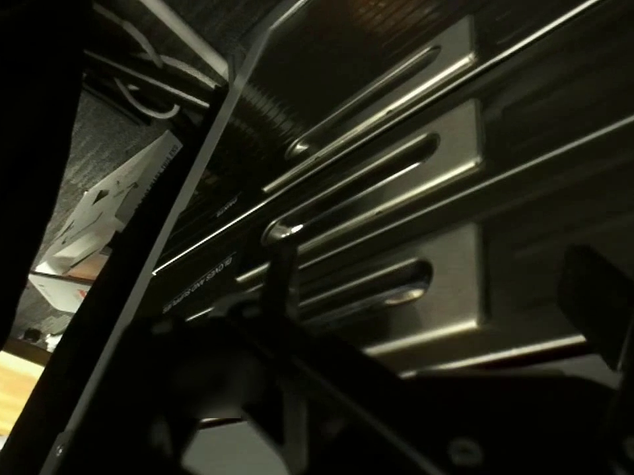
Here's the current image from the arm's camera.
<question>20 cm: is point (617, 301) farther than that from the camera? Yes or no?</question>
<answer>No</answer>
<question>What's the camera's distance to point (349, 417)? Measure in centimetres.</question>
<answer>About 8.0 cm</answer>
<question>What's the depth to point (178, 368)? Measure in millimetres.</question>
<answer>About 104 mm</answer>
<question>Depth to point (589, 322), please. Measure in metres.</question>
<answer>About 0.133 m</answer>
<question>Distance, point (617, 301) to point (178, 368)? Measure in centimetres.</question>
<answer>About 10.7 cm</answer>
